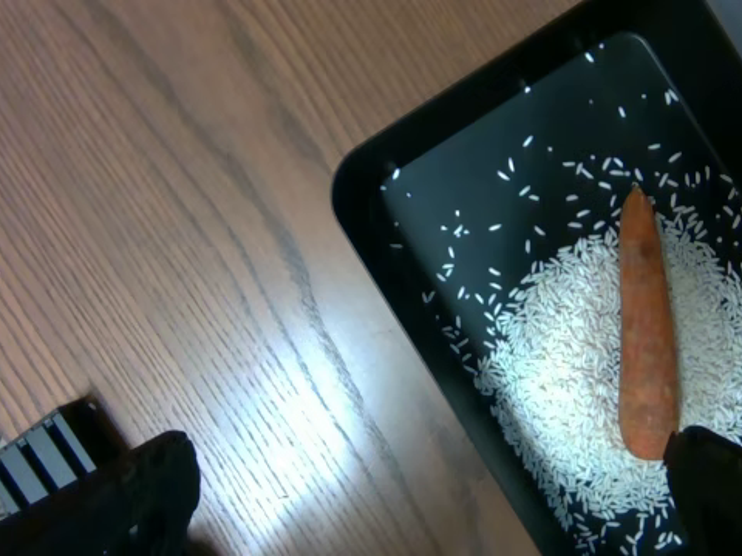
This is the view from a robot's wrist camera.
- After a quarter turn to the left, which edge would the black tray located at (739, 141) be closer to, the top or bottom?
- Top.
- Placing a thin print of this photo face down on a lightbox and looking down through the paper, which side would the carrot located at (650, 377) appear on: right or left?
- Left.
